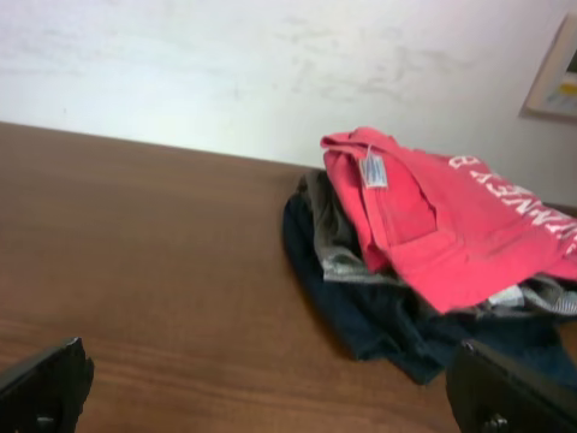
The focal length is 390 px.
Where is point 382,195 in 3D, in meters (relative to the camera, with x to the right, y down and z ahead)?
(0.085, -0.019, 0.360)

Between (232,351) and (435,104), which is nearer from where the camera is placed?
(232,351)

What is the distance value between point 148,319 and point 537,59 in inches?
23.29

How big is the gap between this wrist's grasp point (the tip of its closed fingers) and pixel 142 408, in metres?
0.20

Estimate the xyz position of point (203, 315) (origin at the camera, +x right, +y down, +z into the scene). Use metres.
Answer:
(-0.072, 0.084, 0.327)

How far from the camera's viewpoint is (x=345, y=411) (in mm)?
274

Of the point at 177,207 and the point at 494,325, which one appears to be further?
the point at 177,207

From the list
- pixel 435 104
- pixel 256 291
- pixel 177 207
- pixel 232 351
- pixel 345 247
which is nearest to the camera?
pixel 232 351

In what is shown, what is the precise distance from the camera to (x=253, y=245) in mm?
426

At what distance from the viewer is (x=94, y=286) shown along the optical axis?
335 mm

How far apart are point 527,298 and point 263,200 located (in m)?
0.31

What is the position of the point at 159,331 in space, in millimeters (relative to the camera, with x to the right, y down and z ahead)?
(-103, 92, 306)

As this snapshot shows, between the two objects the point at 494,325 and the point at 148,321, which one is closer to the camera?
the point at 148,321

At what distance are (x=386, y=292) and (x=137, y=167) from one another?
15.12 inches

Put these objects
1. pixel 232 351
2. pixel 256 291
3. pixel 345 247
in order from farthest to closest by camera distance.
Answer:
pixel 256 291
pixel 345 247
pixel 232 351

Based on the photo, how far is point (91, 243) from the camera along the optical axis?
1.262 feet

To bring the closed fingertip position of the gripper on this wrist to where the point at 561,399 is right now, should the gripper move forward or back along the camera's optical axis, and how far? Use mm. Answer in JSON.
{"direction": "back", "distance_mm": 29}

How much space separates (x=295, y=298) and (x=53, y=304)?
207mm

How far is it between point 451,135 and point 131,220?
47.5cm

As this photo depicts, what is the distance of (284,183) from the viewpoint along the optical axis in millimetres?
566

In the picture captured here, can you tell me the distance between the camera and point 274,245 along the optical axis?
0.43 m

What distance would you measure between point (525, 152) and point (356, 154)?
0.37m

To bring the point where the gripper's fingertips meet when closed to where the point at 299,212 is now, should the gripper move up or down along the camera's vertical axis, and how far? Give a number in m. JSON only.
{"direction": "up", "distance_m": 0.039}

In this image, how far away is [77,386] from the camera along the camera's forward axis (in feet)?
0.29

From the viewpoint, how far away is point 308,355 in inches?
12.23

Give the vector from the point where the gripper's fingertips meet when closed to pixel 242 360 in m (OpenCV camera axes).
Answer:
(-0.030, 0.075, 0.201)

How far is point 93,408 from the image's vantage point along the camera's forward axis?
245 mm
